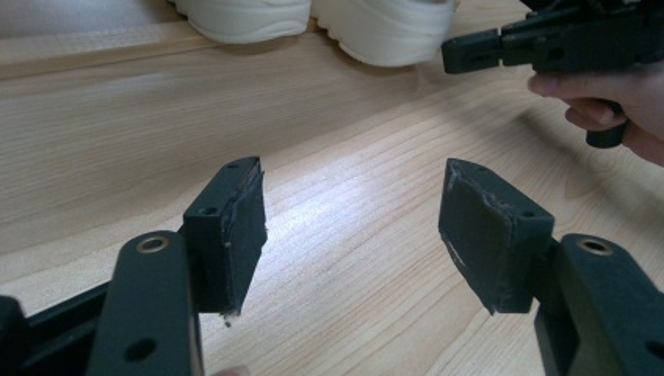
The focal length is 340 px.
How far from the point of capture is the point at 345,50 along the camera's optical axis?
27.5 centimetres

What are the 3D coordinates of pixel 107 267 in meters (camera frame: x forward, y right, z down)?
(0.145, -0.097, 0.034)

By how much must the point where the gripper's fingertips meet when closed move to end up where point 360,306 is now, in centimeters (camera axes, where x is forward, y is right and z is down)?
(6.0, 1.0, 6.3)

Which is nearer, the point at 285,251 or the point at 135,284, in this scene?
the point at 135,284

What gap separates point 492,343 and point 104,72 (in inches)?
10.54

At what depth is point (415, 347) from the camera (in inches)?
6.49

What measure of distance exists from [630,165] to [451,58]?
0.22 m

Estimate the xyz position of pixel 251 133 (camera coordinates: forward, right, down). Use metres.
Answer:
(0.208, -0.049, -0.033)

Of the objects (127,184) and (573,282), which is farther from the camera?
(127,184)

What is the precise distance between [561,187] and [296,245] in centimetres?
22.3

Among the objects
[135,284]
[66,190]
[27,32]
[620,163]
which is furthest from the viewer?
[620,163]

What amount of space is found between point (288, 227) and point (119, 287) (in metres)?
0.12

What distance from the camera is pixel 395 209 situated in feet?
0.68

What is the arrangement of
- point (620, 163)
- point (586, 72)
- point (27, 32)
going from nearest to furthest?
1. point (27, 32)
2. point (586, 72)
3. point (620, 163)

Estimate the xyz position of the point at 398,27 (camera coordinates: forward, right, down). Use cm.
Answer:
(24.6, 4.8, -11.7)

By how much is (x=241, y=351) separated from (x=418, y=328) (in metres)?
0.09

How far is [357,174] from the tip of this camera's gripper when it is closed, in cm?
10.8

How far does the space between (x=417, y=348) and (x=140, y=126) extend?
188 millimetres

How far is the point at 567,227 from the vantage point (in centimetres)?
24.5

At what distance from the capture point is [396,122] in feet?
0.83

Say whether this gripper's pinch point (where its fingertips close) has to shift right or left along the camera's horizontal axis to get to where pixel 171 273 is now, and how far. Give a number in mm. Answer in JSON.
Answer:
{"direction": "left", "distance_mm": 36}

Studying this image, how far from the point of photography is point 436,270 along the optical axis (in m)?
0.19

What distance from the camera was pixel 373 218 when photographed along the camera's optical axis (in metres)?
0.20

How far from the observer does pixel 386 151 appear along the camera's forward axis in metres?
0.23

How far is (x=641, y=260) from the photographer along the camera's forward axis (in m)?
0.25

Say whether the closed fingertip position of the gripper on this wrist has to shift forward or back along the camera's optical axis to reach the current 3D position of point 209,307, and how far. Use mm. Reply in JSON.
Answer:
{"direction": "back", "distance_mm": 26}
